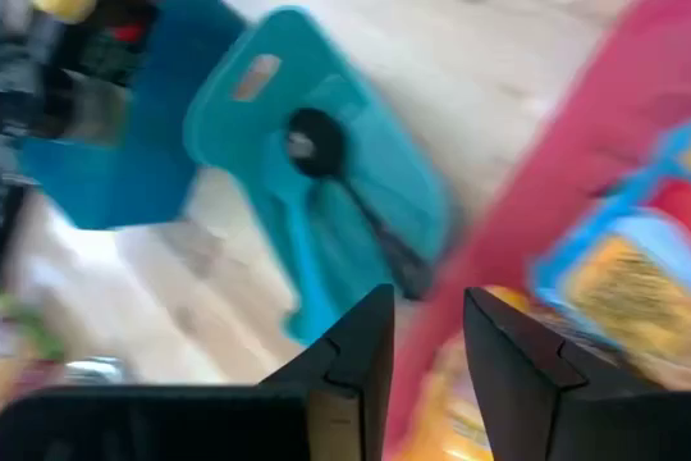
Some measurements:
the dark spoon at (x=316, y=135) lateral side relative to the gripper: Left.
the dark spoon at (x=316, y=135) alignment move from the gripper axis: 2.1 inches left / 0.9 inches up.
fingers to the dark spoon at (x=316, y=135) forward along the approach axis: 5.8 inches.
